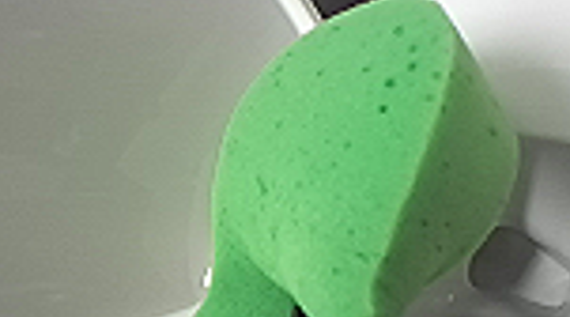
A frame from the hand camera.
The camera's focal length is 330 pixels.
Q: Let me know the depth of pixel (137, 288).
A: 28.1 centimetres.
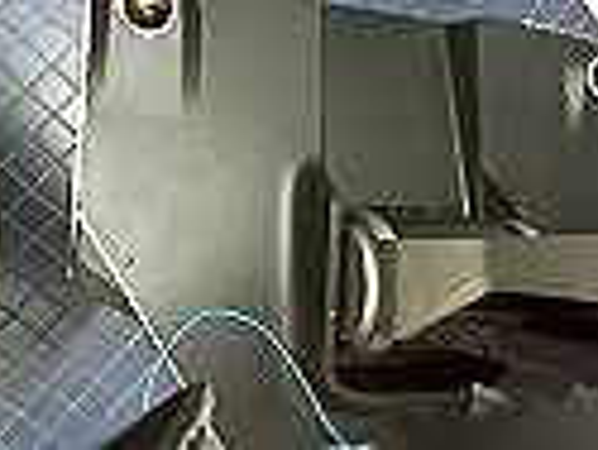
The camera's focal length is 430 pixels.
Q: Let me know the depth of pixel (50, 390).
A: 61.6 centimetres.
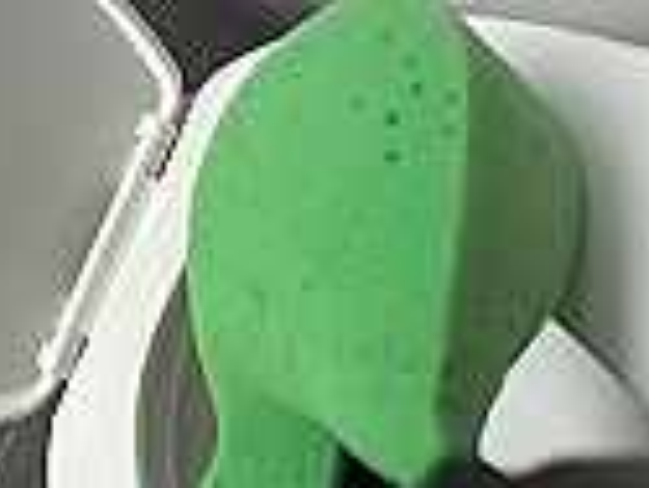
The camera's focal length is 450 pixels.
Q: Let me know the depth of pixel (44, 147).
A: 32.7 centimetres.
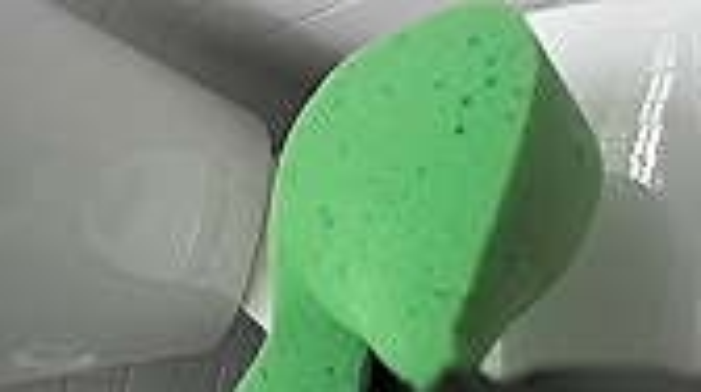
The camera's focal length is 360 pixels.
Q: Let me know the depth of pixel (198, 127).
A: 41.6 centimetres.
